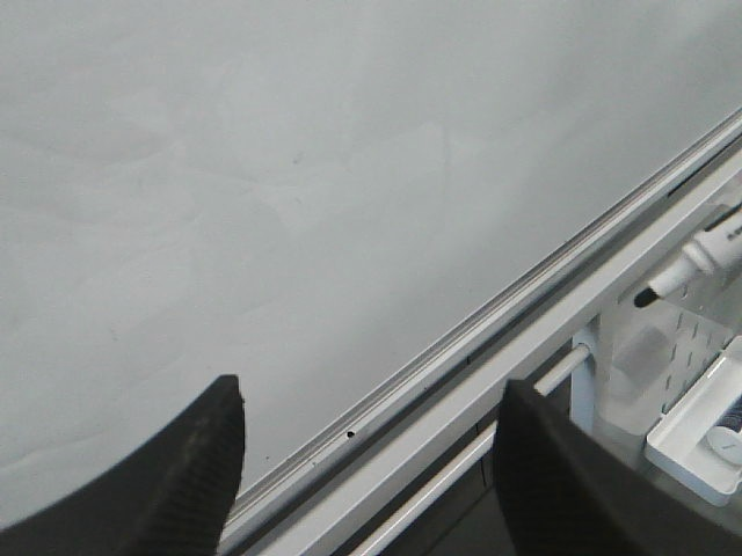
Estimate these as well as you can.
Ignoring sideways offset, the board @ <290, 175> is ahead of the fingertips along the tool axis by 8 centimeters.
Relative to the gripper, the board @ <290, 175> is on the left.
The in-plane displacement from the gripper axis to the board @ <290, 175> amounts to 2 centimeters left and 3 centimeters up.
